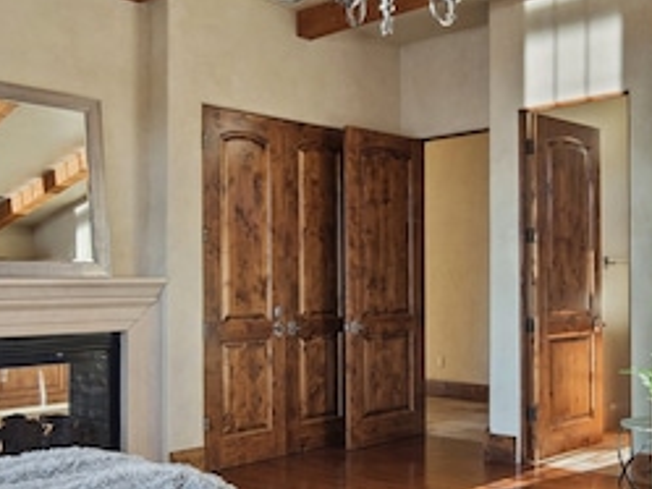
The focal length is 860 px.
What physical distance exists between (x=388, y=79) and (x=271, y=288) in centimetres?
204

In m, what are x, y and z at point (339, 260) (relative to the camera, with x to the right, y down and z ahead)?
(0.12, 0.12, 6.55)

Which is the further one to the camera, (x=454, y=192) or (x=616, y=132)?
(x=454, y=192)

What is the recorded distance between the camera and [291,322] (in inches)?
246

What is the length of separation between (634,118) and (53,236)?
3519 mm

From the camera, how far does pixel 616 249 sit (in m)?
6.87

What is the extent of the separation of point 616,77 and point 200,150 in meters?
2.68

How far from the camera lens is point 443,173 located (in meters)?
9.26

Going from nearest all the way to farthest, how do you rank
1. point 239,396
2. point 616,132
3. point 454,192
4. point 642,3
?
point 642,3
point 239,396
point 616,132
point 454,192

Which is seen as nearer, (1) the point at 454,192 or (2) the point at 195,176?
(2) the point at 195,176

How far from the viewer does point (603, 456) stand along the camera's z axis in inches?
217

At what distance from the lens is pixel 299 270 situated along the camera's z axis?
632 cm

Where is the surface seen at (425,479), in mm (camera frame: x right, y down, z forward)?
(609, 1436, 5140)

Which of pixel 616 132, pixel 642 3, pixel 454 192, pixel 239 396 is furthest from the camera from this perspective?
pixel 454 192

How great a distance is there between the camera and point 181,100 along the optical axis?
5.76 metres

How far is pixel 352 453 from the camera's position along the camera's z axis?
608 centimetres

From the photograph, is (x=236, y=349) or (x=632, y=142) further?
(x=236, y=349)

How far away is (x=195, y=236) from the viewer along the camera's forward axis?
5.77 metres

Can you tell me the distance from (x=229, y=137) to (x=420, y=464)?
252 centimetres

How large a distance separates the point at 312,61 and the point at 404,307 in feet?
6.44

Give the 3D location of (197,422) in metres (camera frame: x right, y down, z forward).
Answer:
(-0.80, 1.16, 5.71)

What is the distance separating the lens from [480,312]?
8.88 m

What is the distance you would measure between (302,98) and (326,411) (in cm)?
230
